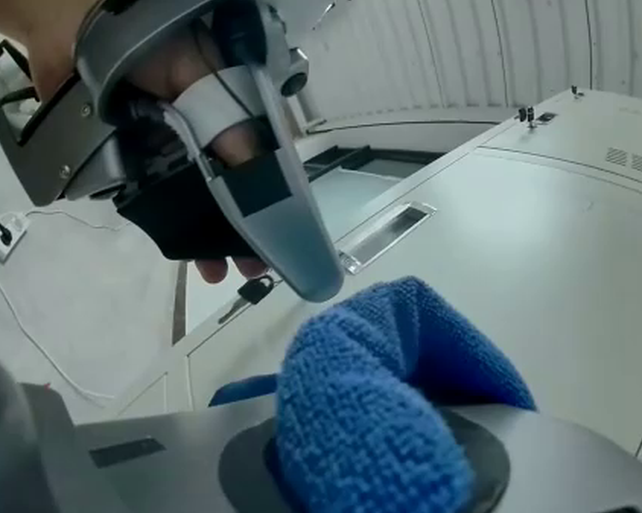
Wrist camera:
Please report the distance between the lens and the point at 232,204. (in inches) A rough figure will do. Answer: 3 inches.
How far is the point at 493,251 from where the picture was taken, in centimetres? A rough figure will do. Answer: 14 centimetres.
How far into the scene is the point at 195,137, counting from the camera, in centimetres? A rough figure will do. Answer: 8 centimetres.
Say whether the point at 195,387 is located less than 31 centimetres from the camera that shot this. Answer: Yes.
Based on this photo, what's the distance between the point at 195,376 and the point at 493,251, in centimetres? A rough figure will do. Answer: 27 centimetres.
